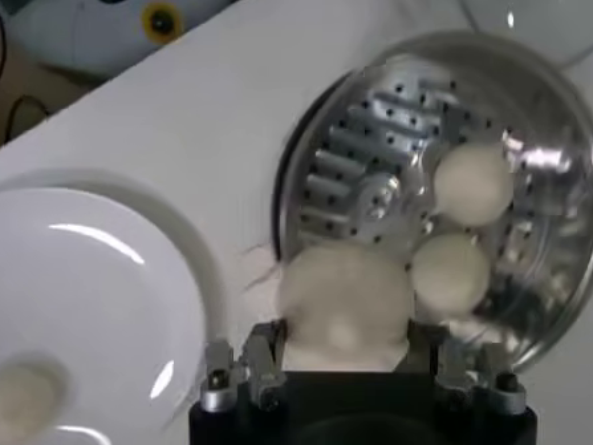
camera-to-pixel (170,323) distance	52.3 centimeters
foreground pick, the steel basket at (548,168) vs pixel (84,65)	The steel basket at (548,168)
